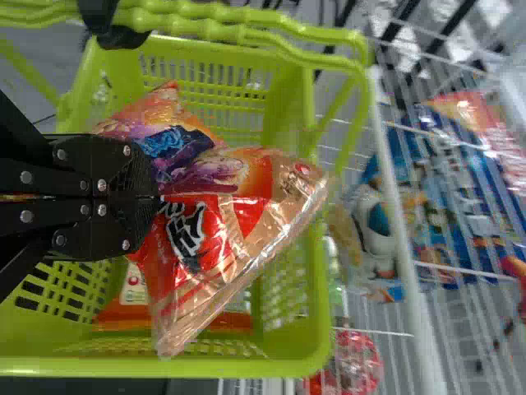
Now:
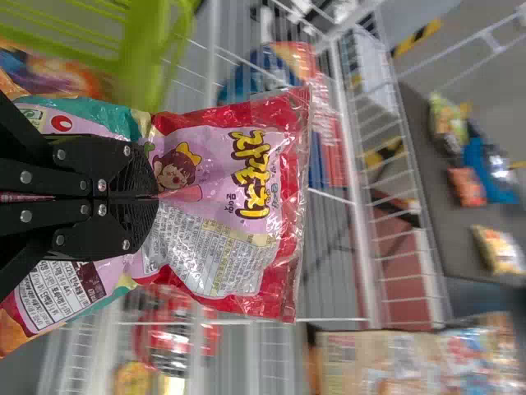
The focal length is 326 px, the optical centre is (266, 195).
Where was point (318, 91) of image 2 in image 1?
[503, 143]
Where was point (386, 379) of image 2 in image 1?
out of view
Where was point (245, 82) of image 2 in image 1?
[404, 150]
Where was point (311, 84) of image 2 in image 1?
[491, 136]
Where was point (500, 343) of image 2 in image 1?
out of view
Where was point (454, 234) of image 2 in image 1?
out of view
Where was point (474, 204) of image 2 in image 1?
out of view
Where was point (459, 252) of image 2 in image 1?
out of view
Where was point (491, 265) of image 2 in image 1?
out of view
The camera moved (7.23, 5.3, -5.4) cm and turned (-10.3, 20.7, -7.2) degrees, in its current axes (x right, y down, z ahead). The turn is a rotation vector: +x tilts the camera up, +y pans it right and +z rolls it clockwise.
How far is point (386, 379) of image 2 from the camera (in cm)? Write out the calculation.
Same point in image 1: out of view, so can't triangulate
Depth ≈ 29.2 cm
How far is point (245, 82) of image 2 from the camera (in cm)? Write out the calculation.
Same point in image 1: (404, 150)
Lens distortion: small
With the camera's turn undone = (404, 150) rotated by (10.3, -20.7, 7.2) degrees = (289, 104)
Parallax in x = 289 - 245 = 44 px
Pixels from centre = 289 - 266 = 23 px
Depth = (focal length × move right - pixels from centre × move ahead) / parallax = (326 × 7.23 - 23 × (-5.4)) / 44 = (2356.98 - (-124.2)) / 44 = 2481.18 / 44 = 56.4 cm
